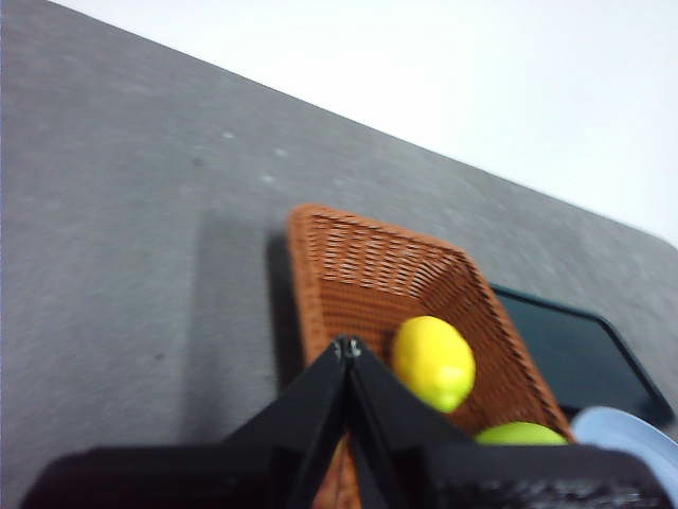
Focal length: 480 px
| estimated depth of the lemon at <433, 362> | 13 in |
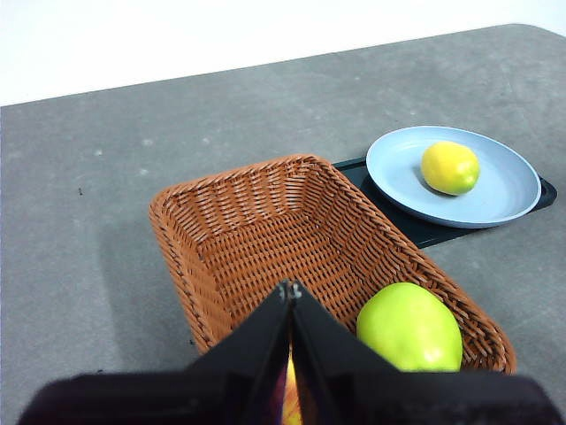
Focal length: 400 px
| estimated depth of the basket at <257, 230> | 17 in |
